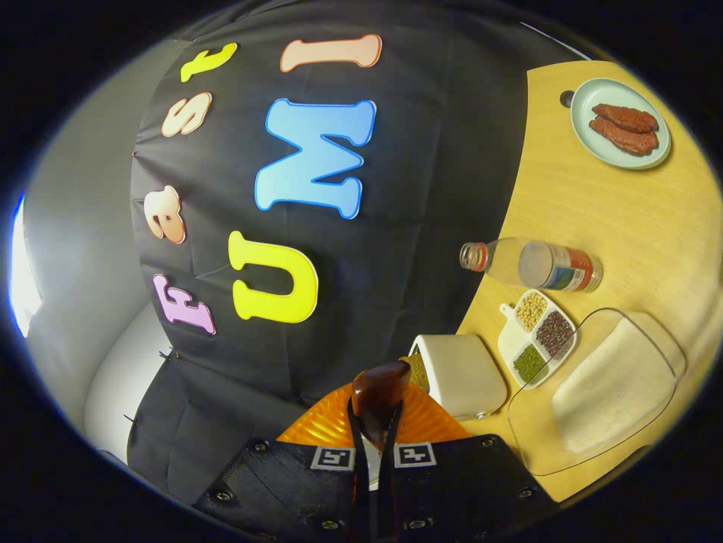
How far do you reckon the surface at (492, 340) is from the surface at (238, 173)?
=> 32.1 in
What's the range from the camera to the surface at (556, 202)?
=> 11.8 in
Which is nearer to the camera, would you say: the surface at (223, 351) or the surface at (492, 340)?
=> the surface at (492, 340)
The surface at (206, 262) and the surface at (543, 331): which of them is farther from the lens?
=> the surface at (206, 262)
